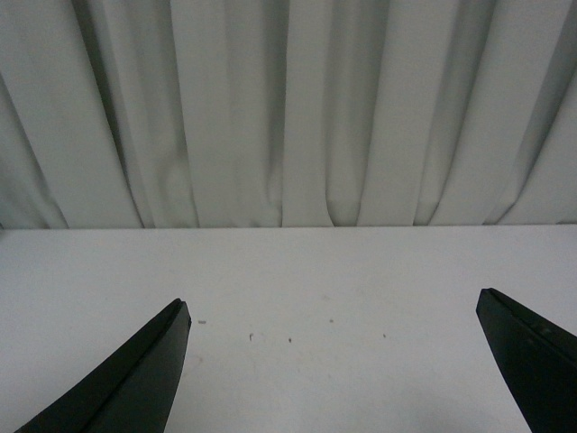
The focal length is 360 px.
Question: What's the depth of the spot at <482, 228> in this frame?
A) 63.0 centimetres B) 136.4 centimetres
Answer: A)

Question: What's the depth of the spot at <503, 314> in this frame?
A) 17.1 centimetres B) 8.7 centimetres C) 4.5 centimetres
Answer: B)

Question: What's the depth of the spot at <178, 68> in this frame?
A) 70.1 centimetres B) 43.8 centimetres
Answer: B)

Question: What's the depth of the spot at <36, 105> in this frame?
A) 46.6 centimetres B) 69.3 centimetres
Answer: A)

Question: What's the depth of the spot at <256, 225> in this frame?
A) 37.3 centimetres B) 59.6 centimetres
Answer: B)

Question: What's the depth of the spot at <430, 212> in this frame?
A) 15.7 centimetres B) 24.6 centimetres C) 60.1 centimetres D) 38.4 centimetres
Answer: C)

